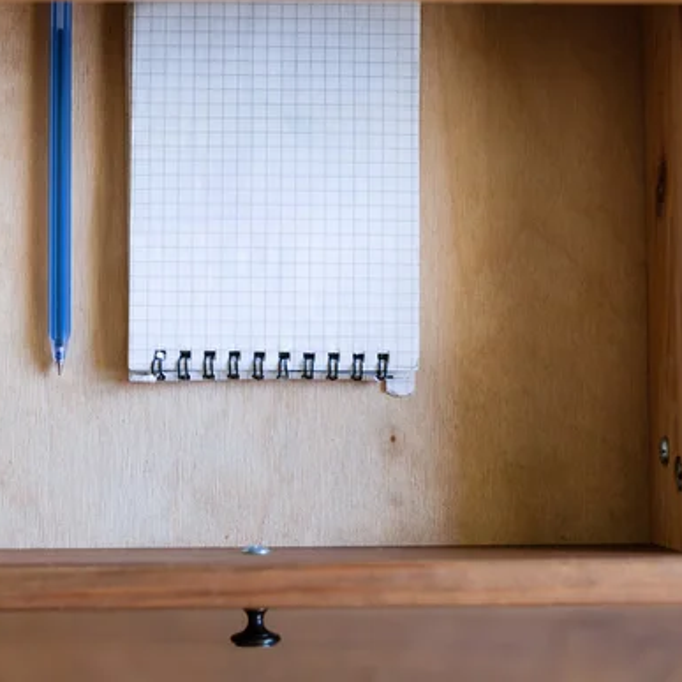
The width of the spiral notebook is 0.102 metres.
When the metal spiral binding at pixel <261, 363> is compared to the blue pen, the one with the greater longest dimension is the blue pen.
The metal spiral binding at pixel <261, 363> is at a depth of 0.763 metres.
